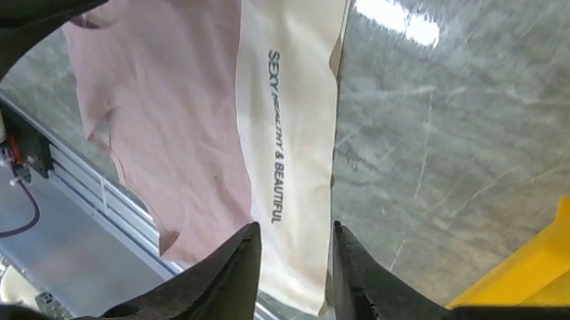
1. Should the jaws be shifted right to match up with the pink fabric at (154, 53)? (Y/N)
N
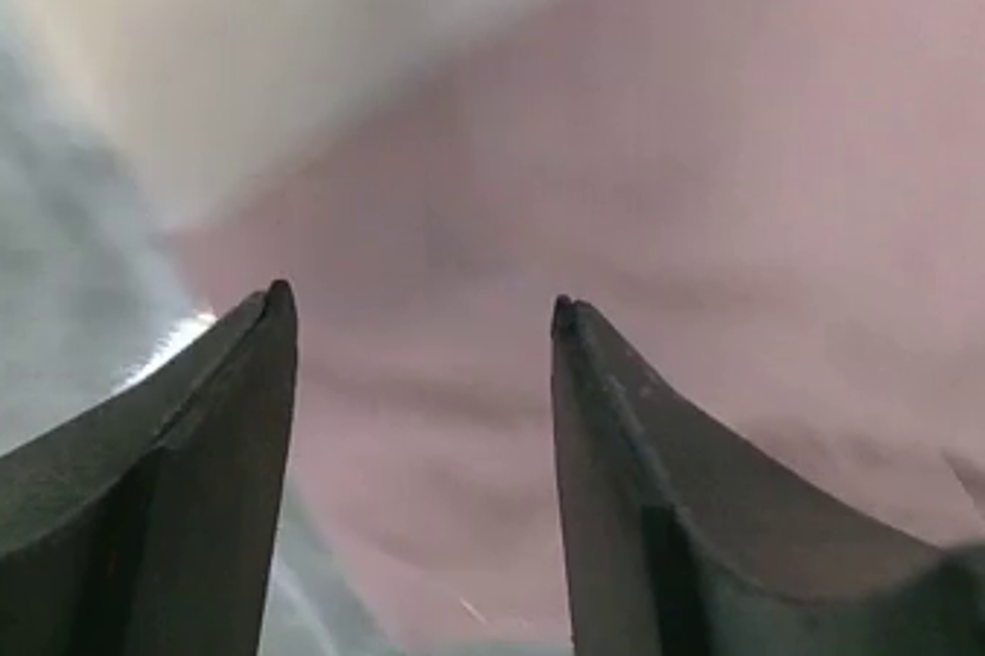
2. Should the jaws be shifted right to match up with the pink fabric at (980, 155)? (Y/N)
Y
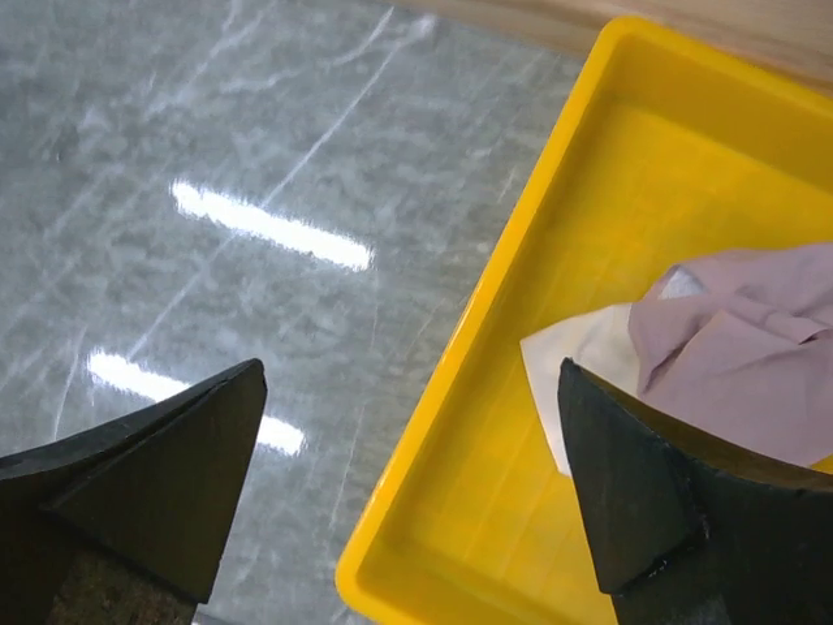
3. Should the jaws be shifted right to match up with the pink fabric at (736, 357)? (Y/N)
Y
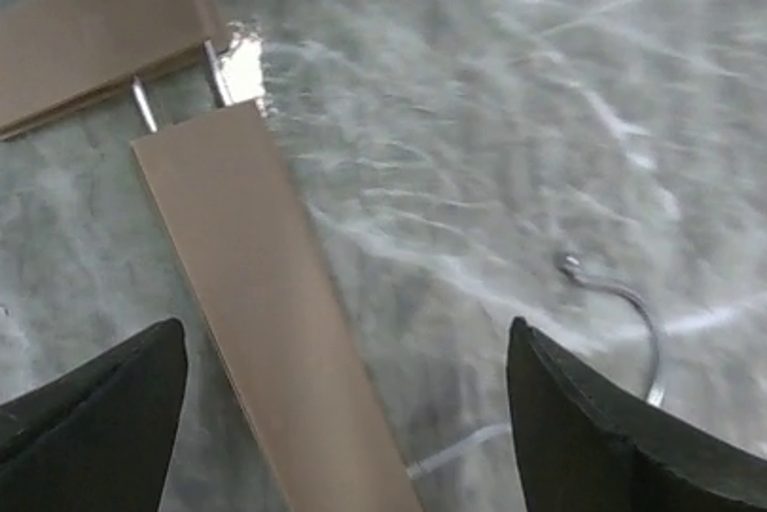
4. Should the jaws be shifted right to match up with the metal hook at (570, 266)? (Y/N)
Y
